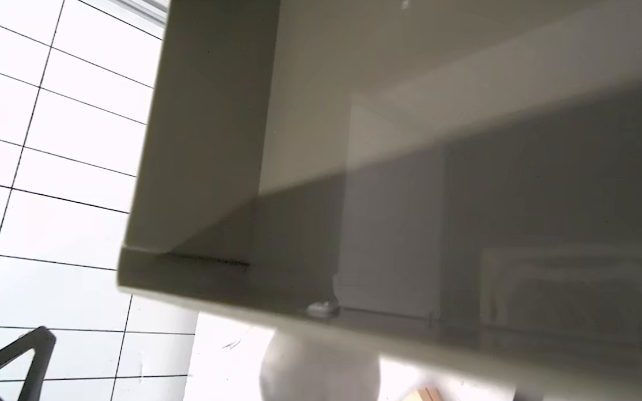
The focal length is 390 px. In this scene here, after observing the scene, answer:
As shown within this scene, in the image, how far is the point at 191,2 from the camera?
178 millimetres

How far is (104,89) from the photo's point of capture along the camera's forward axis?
609 millimetres

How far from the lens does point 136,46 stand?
0.642 meters

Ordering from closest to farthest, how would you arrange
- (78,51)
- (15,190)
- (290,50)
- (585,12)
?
(585,12) → (290,50) → (15,190) → (78,51)

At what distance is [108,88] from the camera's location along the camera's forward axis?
61.2 cm

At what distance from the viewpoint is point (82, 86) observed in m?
0.593

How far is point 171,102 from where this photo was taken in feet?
0.565

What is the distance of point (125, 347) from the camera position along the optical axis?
585 mm

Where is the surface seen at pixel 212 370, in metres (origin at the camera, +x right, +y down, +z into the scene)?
(-0.147, 0.219, 0.537)

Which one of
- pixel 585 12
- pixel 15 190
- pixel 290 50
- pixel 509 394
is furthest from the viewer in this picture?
pixel 15 190

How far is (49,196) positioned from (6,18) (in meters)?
0.226

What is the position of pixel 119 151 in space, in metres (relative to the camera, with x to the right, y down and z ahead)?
(-0.303, -0.068, 0.611)

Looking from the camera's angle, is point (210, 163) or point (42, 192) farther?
point (42, 192)

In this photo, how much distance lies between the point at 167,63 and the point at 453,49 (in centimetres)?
12.3

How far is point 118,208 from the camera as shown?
602mm

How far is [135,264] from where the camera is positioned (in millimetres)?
157

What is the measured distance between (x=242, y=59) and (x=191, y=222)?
0.076 m

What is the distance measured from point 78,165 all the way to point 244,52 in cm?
49.5

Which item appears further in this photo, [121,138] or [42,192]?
[121,138]

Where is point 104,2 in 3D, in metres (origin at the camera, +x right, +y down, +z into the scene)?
(-0.328, -0.282, 0.623)

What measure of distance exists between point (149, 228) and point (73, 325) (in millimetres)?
499

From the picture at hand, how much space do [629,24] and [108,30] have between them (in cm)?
70.0

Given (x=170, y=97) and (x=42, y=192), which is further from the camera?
(x=42, y=192)
